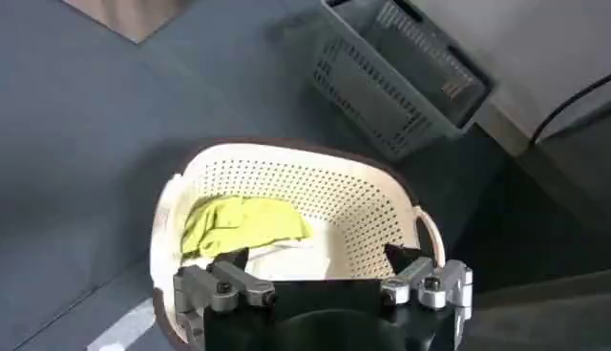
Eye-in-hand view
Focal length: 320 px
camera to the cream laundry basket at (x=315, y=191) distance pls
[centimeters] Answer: 58.1 centimeters, roughly.
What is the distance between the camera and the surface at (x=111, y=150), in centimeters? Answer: 59.5 centimeters from the camera.
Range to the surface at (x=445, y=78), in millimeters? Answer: Maybe 921 millimeters.
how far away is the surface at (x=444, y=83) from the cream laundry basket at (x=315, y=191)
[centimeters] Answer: Roughly 60.5 centimeters.
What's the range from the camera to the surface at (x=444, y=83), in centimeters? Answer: Its depth is about 92.7 centimeters.
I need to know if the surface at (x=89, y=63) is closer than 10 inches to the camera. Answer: No.
